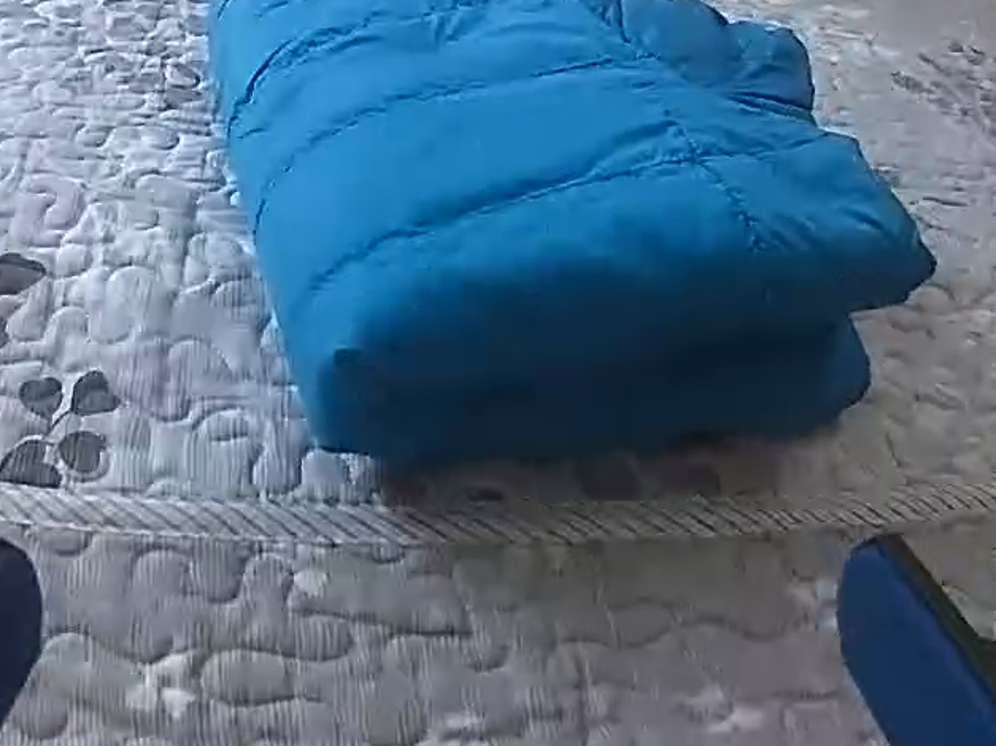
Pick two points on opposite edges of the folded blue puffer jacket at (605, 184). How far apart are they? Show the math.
Physical size: about 22.4 cm
Opposite edges: (244, 218), (867, 161)
Size in the image = sqrt((867 - 244)^2 + (218 - 161)^2) = 626 px
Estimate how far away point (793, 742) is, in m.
0.26
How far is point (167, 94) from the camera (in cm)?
48.5
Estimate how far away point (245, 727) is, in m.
0.25
